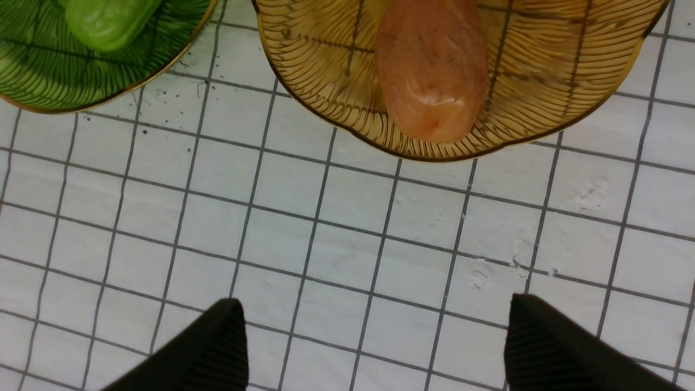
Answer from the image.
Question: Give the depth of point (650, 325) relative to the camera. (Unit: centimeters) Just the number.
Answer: 31

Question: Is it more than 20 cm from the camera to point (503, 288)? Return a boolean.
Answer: True

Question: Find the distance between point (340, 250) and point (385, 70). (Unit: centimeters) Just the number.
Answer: 13

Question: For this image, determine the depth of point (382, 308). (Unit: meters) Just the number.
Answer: 0.34

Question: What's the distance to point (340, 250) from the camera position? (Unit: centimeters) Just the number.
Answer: 34

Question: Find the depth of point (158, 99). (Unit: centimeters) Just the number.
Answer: 37

